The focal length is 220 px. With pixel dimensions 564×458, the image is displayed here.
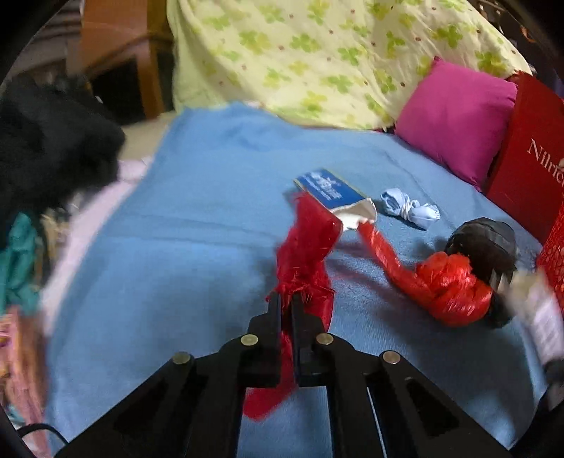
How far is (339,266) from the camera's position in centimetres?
20.7

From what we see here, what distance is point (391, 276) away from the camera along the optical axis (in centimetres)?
18.2

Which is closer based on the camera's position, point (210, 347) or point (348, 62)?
point (210, 347)

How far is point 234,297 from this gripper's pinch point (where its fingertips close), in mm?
68

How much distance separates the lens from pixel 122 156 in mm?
450

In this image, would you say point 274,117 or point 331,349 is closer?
point 331,349

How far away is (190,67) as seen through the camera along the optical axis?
0.620 metres

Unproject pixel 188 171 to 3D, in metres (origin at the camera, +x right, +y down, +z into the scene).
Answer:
(-0.175, -0.135, 0.368)

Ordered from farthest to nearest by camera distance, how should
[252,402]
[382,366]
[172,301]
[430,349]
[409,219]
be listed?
[409,219]
[172,301]
[430,349]
[252,402]
[382,366]

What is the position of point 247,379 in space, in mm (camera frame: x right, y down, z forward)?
(-12, 51, 68)

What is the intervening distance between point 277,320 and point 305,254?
4.7cm

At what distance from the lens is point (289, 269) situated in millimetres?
140

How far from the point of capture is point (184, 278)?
19.7 centimetres

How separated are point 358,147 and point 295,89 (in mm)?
395

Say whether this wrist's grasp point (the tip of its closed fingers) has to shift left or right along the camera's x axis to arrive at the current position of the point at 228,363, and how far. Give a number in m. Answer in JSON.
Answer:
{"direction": "left", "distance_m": 0.019}

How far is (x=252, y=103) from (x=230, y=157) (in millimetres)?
254

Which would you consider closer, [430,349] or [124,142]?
[430,349]

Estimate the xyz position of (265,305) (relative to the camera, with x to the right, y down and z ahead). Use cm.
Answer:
(-1.3, 5.4, 17.9)

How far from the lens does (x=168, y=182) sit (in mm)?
343

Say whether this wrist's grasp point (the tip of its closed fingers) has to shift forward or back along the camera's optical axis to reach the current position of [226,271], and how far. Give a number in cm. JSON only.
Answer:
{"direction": "forward", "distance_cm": 7.3}

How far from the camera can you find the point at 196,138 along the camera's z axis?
43.6cm

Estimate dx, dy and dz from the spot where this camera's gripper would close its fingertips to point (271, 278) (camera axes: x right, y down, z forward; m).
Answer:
(-0.008, -0.001, 0.067)

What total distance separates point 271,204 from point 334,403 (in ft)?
0.831

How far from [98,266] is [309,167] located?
36.3 centimetres

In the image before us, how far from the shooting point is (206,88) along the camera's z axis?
2.284 ft

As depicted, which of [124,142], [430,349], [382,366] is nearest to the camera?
[382,366]

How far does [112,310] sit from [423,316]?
0.999ft
